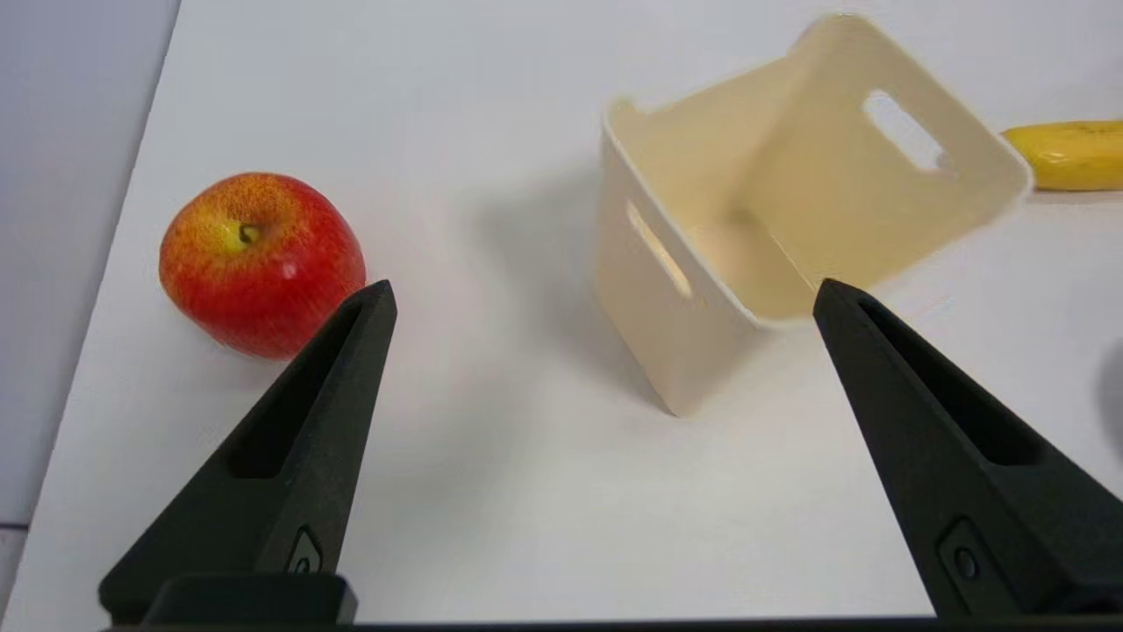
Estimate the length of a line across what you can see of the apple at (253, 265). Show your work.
True size ≈ 7.3 cm
Edges: (197, 323), (324, 195)
Apparent size = √((324 - 197)² + (323 - 195)²) = 180 px
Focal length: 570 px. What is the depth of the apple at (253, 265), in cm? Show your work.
Distance from the camera = focal length × true size / apparent size = 570 × 7.3 / 180 = 23.1 cm
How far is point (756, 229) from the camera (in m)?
0.32
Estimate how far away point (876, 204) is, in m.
0.24
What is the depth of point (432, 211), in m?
0.32
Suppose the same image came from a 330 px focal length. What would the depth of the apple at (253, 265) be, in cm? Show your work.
Distance from the camera = focal length × true size / apparent size = 330 × 7.3 / 180 = 13.4 cm
